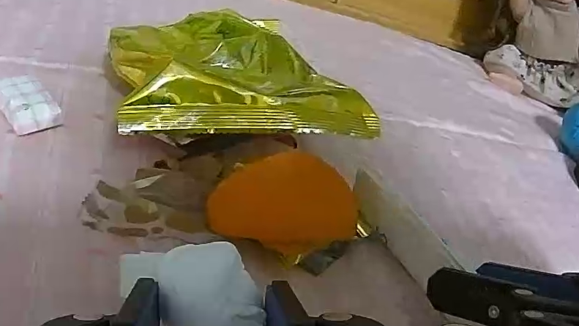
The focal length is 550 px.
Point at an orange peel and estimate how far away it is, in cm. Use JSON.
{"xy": [282, 205], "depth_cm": 22.4}
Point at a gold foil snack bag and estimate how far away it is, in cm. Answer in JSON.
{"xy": [227, 80], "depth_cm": 25.1}
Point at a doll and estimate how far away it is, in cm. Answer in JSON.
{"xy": [549, 15], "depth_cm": 58.6}
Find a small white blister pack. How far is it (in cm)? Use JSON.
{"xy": [25, 102], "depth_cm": 27.1}
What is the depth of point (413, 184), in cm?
33.1
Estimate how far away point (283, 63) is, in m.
0.30
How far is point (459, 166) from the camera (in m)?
0.37
